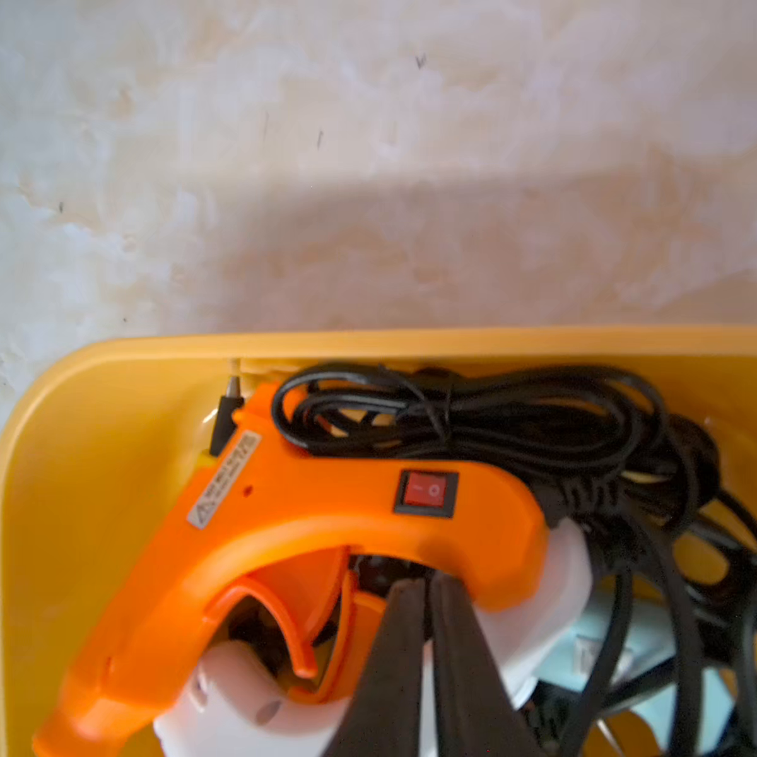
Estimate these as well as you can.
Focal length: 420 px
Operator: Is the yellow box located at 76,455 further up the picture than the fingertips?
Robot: yes
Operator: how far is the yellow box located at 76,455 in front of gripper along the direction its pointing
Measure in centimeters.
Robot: 5.2
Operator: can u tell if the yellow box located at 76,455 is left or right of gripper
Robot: left
